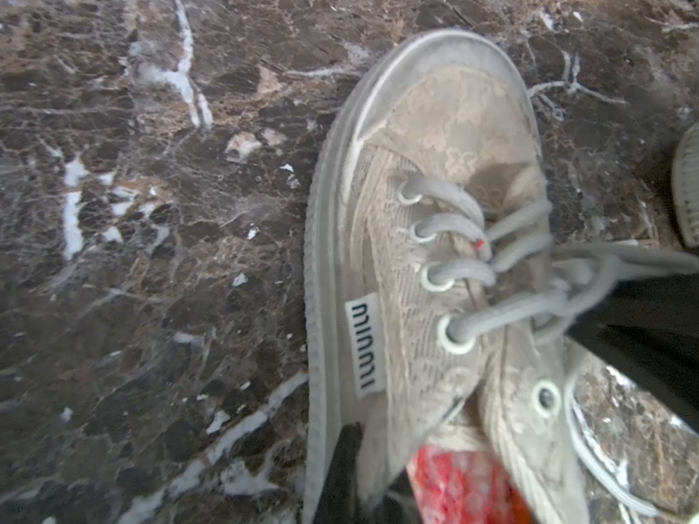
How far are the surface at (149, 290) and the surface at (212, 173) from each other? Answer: 0.053 m
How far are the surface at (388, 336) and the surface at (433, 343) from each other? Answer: 0.011 m
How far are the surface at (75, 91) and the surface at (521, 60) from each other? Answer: 0.244 m
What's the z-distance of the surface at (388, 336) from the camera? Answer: 0.086 m
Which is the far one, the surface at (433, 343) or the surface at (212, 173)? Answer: the surface at (212, 173)
